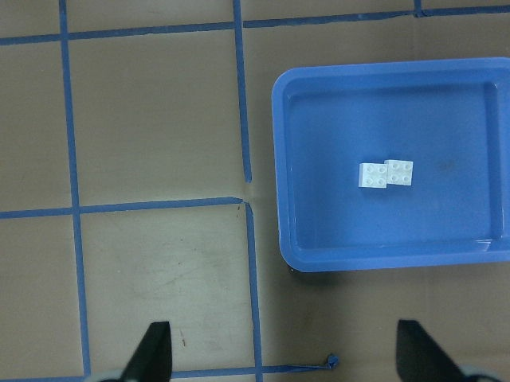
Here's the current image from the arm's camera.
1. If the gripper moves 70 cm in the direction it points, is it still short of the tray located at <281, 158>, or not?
nope
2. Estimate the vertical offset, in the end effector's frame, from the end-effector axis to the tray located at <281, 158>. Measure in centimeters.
The gripper's vertical error to the tray located at <281, 158>, expressed in its own frame, is 6.7 cm up.
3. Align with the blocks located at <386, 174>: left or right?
It's right for the blocks located at <386, 174>.
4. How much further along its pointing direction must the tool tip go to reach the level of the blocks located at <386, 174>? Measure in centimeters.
Roughly 33.7 cm.
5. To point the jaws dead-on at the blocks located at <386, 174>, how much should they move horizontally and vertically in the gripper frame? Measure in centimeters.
Move the gripper 16.0 cm to the right and 4.6 cm up.
